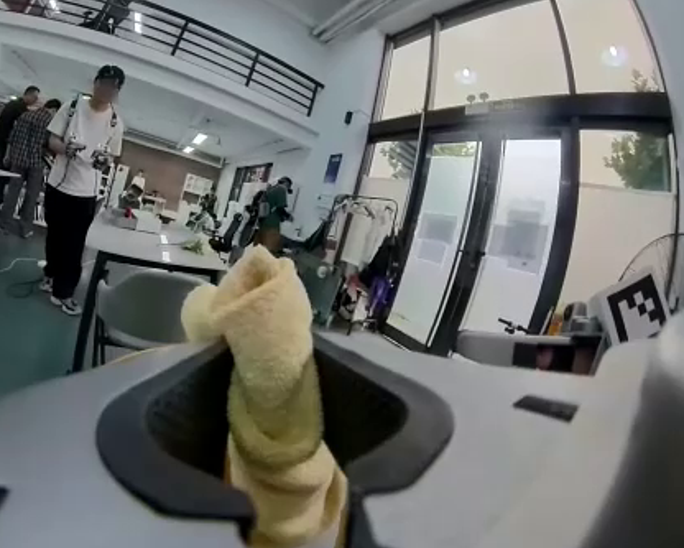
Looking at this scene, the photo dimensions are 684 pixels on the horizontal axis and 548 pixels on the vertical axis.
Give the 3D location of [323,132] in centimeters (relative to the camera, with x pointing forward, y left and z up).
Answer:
(392.1, 23.3, 247.6)

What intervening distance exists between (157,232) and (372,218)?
2497 mm

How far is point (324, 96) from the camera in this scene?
12.904 feet

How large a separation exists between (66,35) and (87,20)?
23.57 inches

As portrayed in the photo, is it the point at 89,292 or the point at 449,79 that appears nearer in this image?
the point at 89,292

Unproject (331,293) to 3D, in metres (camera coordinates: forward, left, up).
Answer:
(2.838, 0.114, -0.222)

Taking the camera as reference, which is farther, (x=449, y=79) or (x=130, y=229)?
(x=449, y=79)

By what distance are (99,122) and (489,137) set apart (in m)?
3.557

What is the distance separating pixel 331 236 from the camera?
3.499 meters

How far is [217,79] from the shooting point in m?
2.472

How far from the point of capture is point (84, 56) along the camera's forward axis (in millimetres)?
1166

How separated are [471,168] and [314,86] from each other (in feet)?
11.048

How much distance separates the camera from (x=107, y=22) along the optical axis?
3.936ft

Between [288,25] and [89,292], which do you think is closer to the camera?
[89,292]

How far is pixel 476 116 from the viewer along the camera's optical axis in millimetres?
2400

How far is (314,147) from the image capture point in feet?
13.242

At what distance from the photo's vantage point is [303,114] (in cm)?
368.7

